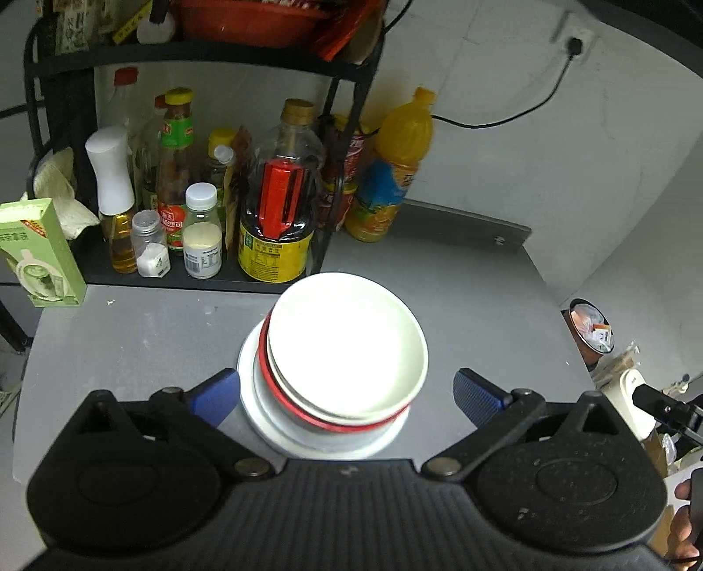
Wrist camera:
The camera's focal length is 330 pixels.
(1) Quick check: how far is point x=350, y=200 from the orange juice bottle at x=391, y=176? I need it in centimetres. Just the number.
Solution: 8.7
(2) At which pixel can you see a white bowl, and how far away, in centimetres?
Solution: x=347, y=347, 31.3 centimeters
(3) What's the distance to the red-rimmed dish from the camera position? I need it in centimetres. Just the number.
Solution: 26.7
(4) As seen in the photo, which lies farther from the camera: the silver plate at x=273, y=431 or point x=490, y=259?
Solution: point x=490, y=259
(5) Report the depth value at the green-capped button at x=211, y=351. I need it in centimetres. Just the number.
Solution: not in the image
